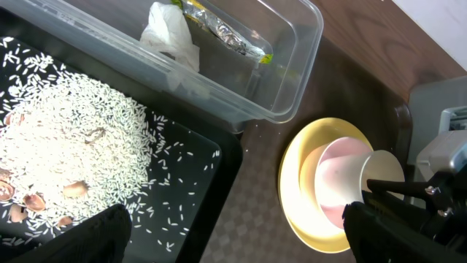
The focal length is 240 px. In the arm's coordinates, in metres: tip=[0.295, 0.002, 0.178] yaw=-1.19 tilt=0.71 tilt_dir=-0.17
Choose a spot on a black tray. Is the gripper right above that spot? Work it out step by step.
Black tray: pixel (208, 139)
Going straight down, the gripper lands at: (165, 182)
Error right in the picture: about 0.048 m
Error up in the picture: about 0.049 m
Picture right, in the arm's axes = (cos(yaw), sin(yaw)) = (cos(-1.19), sin(-1.19)) = (0.372, -0.928)
Picture up, in the arm's axes = (-sin(yaw), cos(yaw)) = (0.928, 0.372)
Move = error right * picture right + error up * picture up = 0.048 * (0.372, -0.928) + 0.049 * (0.928, 0.372) = (0.063, -0.026) m
Target = tip + move = (0.295, 0.002) + (0.063, -0.026) = (0.358, -0.024) m
Distance to move = sqrt(0.063^2 + (-0.026)^2) = 0.068 m
Lined up (within 0.02 m)? 0.068 >= 0.02, so no
